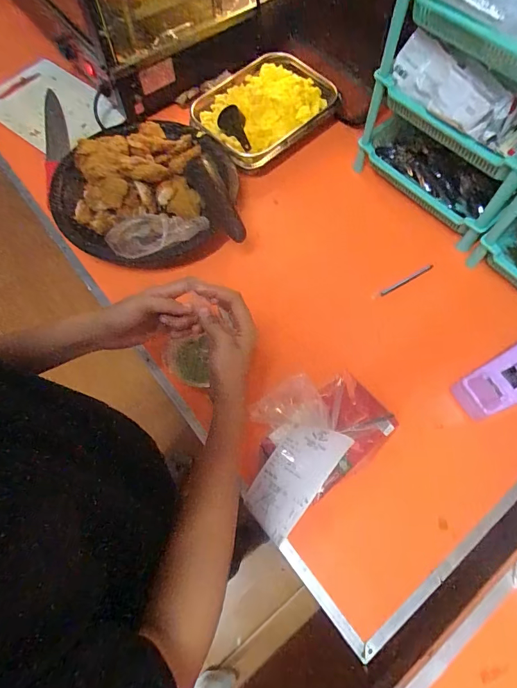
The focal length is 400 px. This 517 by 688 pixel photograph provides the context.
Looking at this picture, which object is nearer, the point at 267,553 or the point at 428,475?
the point at 428,475

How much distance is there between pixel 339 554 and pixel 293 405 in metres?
0.239

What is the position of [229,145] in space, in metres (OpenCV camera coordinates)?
(-0.058, -0.406, 0.812)

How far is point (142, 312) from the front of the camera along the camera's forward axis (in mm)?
470

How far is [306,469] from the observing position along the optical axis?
54.1 cm

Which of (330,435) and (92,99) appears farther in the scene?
(92,99)

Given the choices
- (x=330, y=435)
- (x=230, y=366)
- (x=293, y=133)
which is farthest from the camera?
(x=293, y=133)

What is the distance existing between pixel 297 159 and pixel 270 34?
0.313 m

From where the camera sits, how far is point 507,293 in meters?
0.727

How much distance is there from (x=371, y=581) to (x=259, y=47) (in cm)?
109.5

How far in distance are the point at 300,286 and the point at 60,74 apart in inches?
32.01

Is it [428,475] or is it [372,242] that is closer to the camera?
[428,475]

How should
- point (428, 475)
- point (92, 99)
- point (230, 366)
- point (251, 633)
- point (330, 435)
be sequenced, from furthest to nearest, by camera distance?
point (251, 633) > point (92, 99) > point (428, 475) > point (330, 435) > point (230, 366)

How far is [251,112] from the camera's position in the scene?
83.9cm

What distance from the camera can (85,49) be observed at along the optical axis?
2.852ft

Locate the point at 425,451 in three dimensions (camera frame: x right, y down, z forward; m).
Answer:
(0.265, 0.170, 0.628)

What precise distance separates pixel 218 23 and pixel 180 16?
0.089 metres

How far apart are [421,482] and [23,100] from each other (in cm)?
119.0

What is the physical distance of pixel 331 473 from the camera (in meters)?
0.544

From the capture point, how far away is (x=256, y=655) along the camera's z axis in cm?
116.0

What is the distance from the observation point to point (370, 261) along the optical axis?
858 millimetres

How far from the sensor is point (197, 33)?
856mm

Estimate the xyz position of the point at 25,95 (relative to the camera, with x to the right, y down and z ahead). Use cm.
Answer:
(-56.1, -59.9, 95.6)
